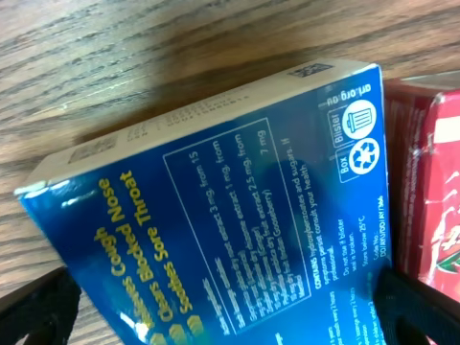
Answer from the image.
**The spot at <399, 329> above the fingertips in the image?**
no

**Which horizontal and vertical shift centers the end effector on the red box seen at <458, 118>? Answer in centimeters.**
5.4 right, 5.3 up

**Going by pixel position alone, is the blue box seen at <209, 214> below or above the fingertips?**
above

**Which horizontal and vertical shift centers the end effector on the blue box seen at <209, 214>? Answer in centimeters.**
0.3 left, 3.3 up

